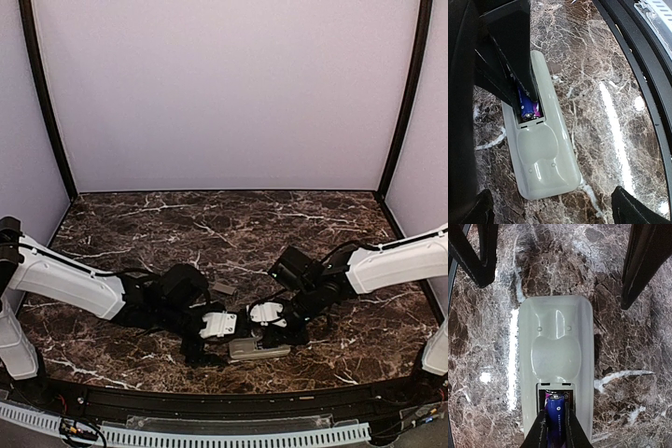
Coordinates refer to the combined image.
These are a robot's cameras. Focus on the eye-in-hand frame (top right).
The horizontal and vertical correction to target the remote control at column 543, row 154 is 0.2 in left and 0.6 in up.
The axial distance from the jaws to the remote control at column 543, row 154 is 1.1 in.
